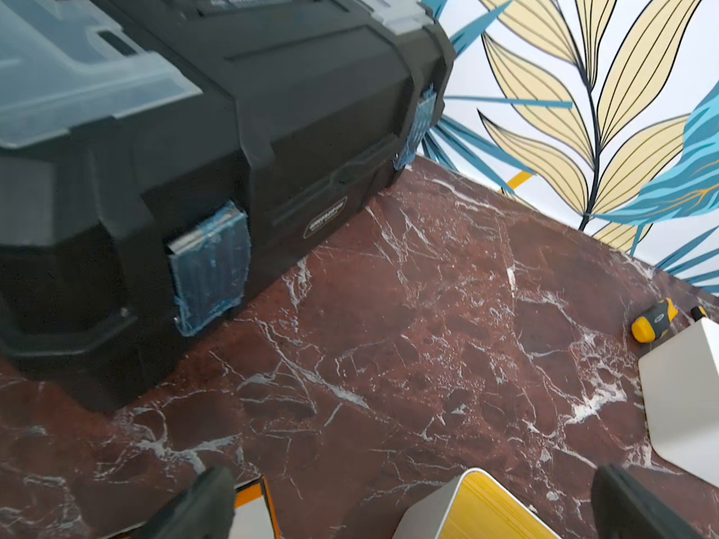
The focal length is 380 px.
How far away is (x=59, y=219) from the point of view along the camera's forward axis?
0.494 ft

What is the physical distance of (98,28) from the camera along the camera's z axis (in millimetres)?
200

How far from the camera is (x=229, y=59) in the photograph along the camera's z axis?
0.220 meters

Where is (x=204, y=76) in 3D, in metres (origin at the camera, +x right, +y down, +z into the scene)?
(-0.077, -0.092, 0.204)

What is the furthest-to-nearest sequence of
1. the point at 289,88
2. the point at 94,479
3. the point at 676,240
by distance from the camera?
the point at 676,240 → the point at 94,479 → the point at 289,88

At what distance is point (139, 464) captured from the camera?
0.854 feet

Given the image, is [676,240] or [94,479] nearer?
[94,479]

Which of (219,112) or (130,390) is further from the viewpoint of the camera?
(130,390)

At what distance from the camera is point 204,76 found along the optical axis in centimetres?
20.4

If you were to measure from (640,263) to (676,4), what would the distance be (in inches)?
14.04

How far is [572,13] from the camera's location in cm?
42.2

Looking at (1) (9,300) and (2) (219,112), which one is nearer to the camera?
(1) (9,300)

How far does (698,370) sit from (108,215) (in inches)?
19.95

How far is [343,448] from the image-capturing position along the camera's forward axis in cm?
29.5

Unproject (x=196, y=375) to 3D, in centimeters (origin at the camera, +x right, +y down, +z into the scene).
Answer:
(-11.7, 7.3, 29.9)

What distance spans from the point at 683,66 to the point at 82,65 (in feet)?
1.989

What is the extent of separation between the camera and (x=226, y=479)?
99 millimetres

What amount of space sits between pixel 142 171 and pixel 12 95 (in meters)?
0.047

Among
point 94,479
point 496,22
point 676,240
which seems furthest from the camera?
point 676,240

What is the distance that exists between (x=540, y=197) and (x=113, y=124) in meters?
0.586

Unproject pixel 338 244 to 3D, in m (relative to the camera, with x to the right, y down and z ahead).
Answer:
(-0.019, -0.025, 0.411)

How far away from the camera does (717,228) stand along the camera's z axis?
0.550 metres

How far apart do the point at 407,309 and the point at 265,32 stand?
252 millimetres
